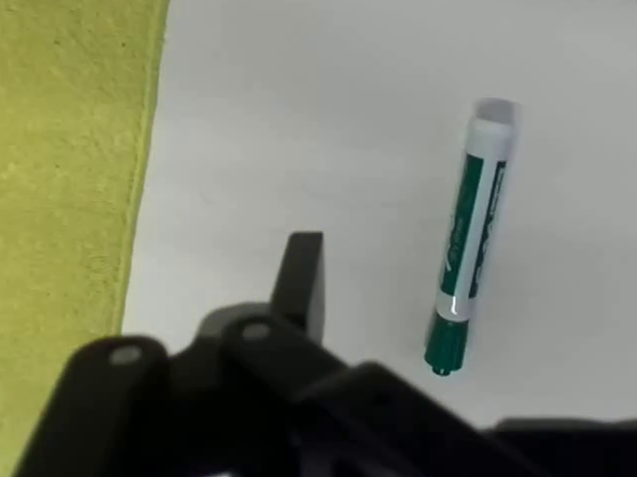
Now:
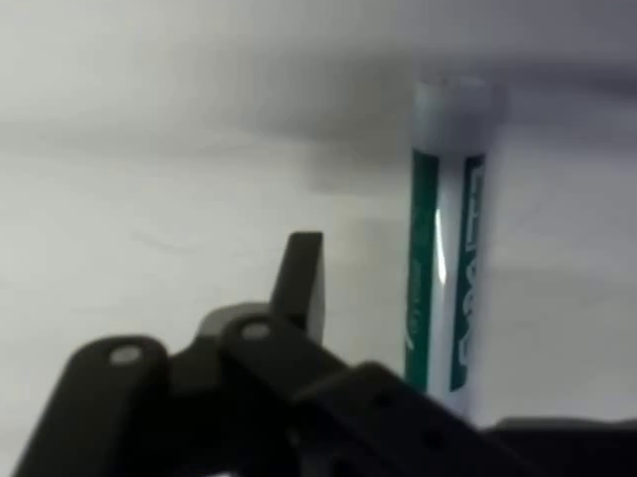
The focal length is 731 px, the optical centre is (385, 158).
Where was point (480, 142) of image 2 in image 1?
[506, 154]
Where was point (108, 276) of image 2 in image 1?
[282, 206]
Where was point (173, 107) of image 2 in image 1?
[343, 110]
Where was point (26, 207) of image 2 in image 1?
[246, 158]
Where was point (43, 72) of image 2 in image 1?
[276, 81]
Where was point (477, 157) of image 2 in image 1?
[503, 162]
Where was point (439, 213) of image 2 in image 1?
[479, 191]
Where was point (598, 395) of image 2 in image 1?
[552, 320]
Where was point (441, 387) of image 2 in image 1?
[465, 299]
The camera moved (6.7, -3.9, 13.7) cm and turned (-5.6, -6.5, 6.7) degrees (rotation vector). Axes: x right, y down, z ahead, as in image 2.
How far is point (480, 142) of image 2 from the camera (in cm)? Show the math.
In image 1: (506, 154)
Lens distortion: small
Corrected for the turn = (506, 154) rotated by (5.6, 6.5, -6.7) degrees = (589, 62)
Parallax in x = 589 − 480 = 109 px
Pixels from centre = 589 − 385 = 204 px
Depth = (focal length × move right − pixels from centre × move ahead) ÷ parallax = (731 × 6.7 − 204 × 13.7) ÷ 109 = (4897.7 − 2794.8) ÷ 109 = 2102.9 ÷ 109 = 19.3 cm
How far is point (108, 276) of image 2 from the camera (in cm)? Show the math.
In image 1: (282, 206)
Lens distortion: small
Corrected for the turn = (282, 206) rotated by (5.6, 6.5, -6.7) degrees = (368, 141)
Parallax in x = 368 − 108 = 260 px
Pixels from centre = 368 − 385 = -17 px
Depth = (focal length × move right − pixels from centre × move ahead) ÷ parallax = (731 × 6.7 − (-17) × 13.7) ÷ 260 = (4897.7 − (-232.9)) ÷ 260 = 5130.6 ÷ 260 = 19.7 cm
